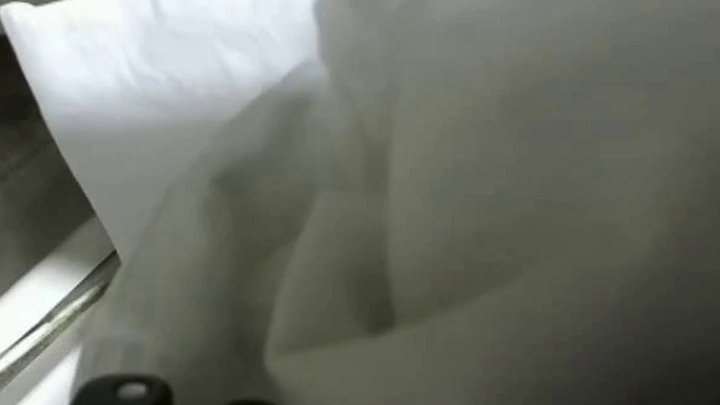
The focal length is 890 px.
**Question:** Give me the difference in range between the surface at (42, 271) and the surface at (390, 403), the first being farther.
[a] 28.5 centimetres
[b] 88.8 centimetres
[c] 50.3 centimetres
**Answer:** [a]

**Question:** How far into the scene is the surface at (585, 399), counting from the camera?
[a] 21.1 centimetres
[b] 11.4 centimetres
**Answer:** [b]

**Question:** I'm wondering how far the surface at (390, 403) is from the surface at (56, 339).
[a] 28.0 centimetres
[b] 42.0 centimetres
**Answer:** [a]

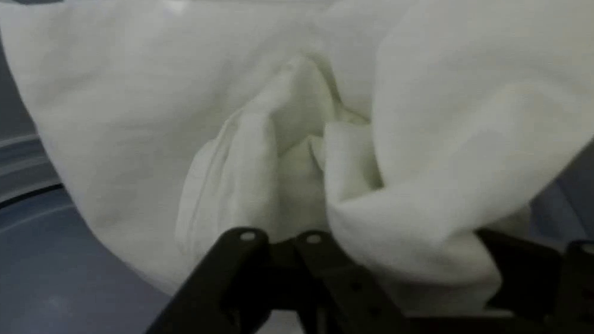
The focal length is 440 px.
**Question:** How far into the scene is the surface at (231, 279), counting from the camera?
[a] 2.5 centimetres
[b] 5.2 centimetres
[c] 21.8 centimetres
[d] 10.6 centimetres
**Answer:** [d]

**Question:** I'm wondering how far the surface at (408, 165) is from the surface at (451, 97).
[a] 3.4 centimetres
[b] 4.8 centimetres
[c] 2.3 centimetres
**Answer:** [c]

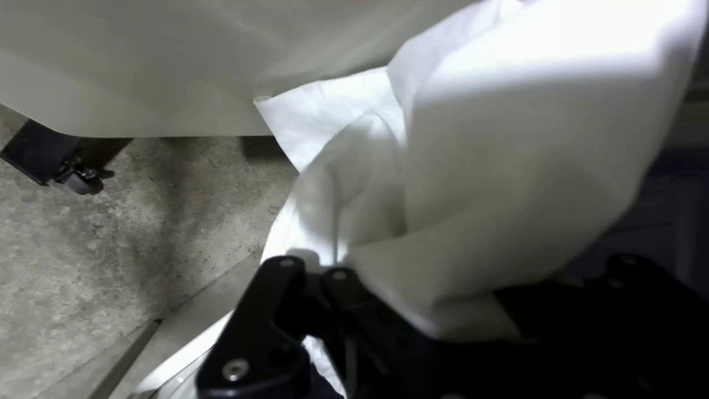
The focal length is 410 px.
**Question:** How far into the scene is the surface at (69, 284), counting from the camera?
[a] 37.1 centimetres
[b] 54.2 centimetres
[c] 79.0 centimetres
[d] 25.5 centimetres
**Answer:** [c]

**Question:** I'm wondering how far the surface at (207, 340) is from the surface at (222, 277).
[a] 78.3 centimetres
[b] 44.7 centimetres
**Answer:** [b]

